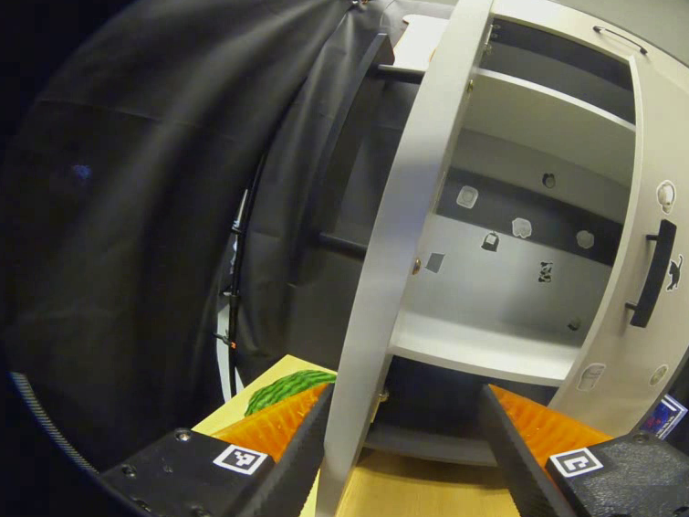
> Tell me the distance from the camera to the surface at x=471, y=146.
22.8 inches.
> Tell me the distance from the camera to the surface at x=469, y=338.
16.9 inches.
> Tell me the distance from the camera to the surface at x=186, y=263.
21.3 inches.
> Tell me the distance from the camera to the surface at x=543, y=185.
20.9 inches.
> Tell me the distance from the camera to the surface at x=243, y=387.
29.8 inches.
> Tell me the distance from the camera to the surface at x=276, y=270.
26.2 inches.
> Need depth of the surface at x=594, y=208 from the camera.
19.3 inches.
